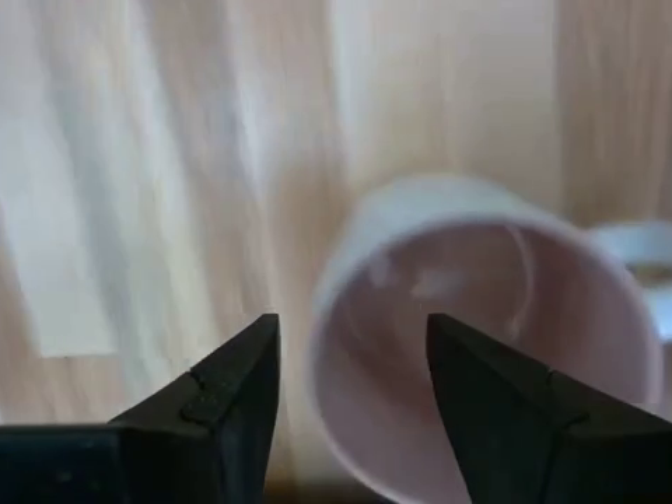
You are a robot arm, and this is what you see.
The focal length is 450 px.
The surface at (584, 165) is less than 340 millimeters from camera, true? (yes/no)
yes

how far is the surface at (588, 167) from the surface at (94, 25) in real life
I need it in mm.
238

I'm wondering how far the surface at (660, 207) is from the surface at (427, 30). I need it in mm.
134

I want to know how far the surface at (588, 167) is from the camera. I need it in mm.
212

